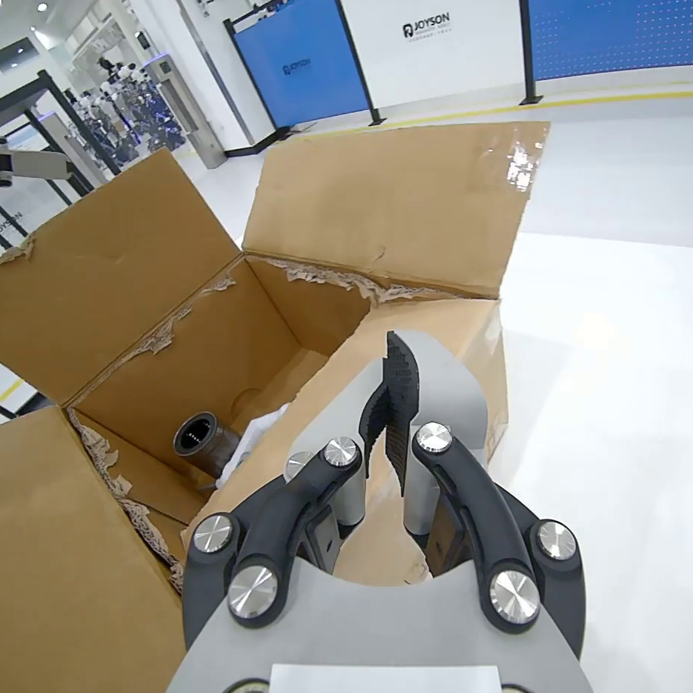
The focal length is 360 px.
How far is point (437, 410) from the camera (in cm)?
9.4
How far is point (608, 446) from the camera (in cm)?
29.9
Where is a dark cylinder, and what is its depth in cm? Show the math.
Position in the image: (205, 443)
Opposite edges: (181, 425), (230, 457)
Apparent size = sqrt((230 - 181)^2 + (457 - 425)^2) = 59 px
True size ≈ 6.0 cm
Distance from the camera = focal length * true size / apparent size = 360 * 6.0 / 59 = 36.6 cm
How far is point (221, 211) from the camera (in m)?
2.977
